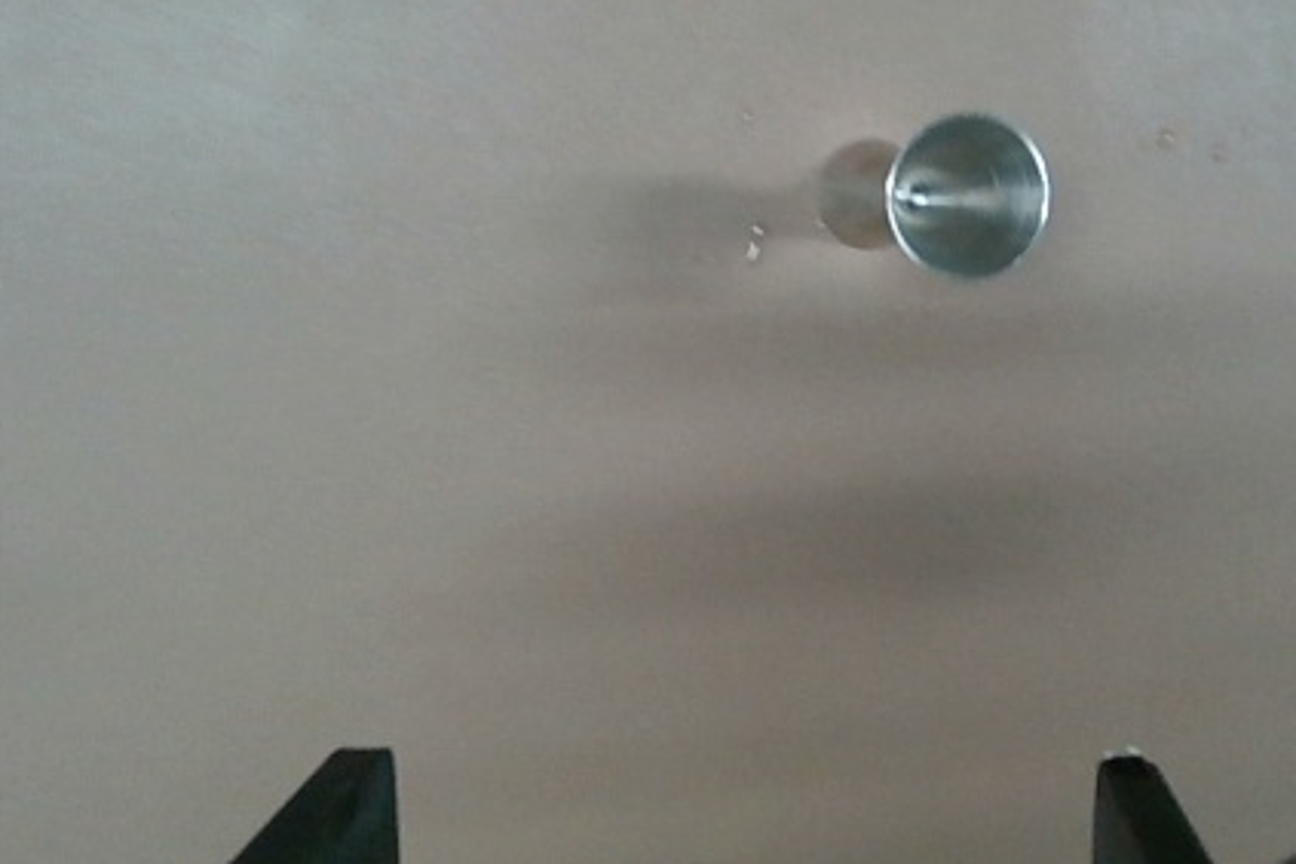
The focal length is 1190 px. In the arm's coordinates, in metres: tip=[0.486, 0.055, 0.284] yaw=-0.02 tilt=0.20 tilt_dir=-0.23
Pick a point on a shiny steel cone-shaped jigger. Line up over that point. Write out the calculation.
Shiny steel cone-shaped jigger: at (957, 191)
Going straight down, the gripper lands at: (647, 442)
Error right in the image ≈ 0.087 m
Error up in the image ≈ 0.090 m
Image right, in the arm's axes = (cos(yaw), sin(yaw)) = (cos(-0.02), sin(-0.02)) = (1.000, -0.020)
Image up, in the arm's axes = (-sin(yaw), cos(yaw)) = (0.020, 1.000)
Move = error right · image right + error up · image up = 0.087 · (1.000, -0.020) + 0.090 · (0.020, 1.000) = (0.089, 0.088) m
Target = tip + move = (0.486, 0.055) + (0.089, 0.088) = (0.575, 0.143) m
Distance to move = √(0.089² + 0.088²) = 0.125 m
Lined up before the move (within 0.02 m)? 0.125 ≥ 0.02, so no
